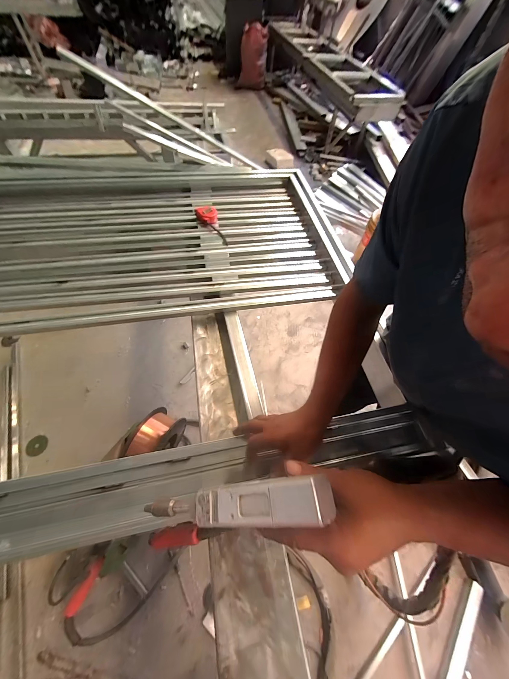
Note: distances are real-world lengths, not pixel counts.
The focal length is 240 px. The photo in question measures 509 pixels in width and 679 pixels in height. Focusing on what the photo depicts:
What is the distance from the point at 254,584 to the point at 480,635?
129.0 centimetres

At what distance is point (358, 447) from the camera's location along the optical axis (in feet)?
1.67

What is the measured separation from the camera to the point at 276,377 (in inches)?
56.83

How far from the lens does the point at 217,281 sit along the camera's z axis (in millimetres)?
738

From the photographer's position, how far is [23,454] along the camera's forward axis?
1.14m

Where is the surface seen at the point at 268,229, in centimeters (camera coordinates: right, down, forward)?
(5.4, -41.3, 89.0)

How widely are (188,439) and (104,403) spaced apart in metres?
0.52

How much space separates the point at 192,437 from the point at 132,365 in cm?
53.4

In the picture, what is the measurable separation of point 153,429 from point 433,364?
0.91 meters

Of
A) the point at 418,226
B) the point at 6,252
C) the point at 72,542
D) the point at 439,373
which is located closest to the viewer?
the point at 418,226

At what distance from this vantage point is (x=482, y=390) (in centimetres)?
23.4

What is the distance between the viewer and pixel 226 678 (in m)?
0.38

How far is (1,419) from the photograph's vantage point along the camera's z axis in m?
1.23

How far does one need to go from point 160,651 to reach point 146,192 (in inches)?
67.02

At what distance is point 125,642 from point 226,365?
3.624 feet

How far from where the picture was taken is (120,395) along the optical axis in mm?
1331

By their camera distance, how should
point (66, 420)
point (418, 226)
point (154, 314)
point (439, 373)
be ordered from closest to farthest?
point (418, 226) → point (439, 373) → point (154, 314) → point (66, 420)

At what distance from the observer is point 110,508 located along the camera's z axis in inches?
16.60

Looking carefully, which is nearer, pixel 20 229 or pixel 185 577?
pixel 20 229

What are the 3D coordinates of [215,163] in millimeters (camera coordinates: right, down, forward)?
(-193, -880, 1188)

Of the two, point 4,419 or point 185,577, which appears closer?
point 185,577

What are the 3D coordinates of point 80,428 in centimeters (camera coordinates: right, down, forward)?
(-90.8, 46.5, 124.0)

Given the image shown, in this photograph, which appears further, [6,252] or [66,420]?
[66,420]
